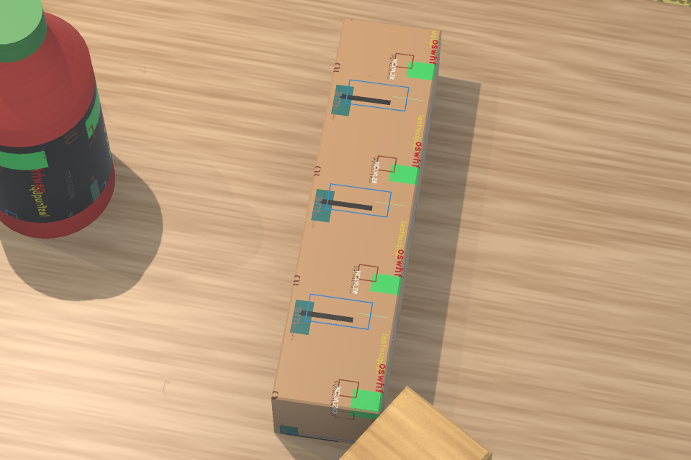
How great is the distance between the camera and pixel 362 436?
78.8cm

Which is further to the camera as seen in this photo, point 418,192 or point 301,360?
point 418,192

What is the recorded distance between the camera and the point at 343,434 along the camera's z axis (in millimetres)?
824

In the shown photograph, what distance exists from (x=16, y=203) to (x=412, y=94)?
17.8cm

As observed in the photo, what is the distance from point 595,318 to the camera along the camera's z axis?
0.860 m

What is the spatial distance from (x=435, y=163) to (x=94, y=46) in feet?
0.558

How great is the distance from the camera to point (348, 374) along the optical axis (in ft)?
2.645

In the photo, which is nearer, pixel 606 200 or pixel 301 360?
pixel 301 360

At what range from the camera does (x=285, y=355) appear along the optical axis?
2.658 feet

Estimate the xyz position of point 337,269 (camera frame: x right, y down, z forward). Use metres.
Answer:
(-0.003, 0.017, 0.828)

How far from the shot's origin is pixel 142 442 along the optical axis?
834mm

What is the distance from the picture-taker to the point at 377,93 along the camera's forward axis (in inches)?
34.20

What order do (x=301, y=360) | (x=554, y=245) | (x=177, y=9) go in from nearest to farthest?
(x=301, y=360) → (x=554, y=245) → (x=177, y=9)

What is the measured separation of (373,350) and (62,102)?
0.529ft

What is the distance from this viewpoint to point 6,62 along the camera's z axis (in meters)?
0.777

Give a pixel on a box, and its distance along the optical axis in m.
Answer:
(357, 233), 0.836 m

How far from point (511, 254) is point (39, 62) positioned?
0.747ft

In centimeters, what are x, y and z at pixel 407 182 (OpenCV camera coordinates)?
(2.7, -2.0, 84.8)
